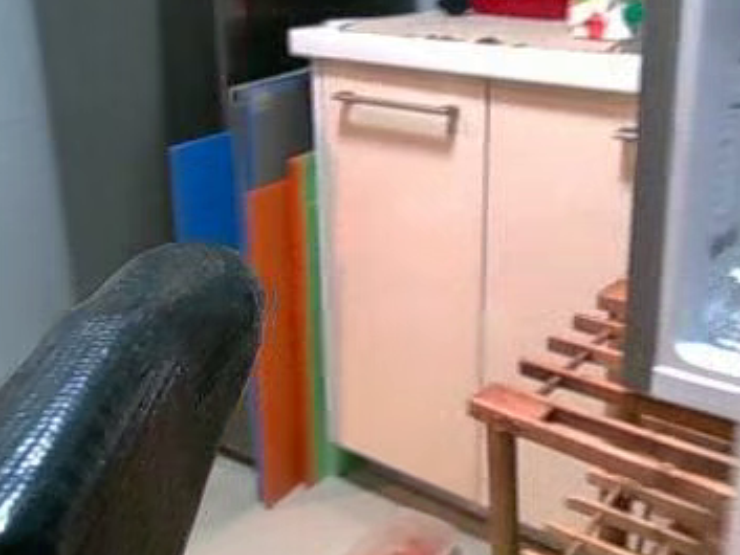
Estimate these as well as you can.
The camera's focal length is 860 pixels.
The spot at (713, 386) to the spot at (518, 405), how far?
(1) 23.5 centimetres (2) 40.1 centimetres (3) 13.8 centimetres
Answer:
3
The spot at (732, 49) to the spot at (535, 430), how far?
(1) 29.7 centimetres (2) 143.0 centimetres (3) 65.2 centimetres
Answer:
1
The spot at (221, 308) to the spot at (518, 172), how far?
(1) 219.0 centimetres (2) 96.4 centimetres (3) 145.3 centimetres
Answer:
2
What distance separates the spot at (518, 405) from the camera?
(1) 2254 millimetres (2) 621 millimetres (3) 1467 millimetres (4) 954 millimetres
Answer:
2
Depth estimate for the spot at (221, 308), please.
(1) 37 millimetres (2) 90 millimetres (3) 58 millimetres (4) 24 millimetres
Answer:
2
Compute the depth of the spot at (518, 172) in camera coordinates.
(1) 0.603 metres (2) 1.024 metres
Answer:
2
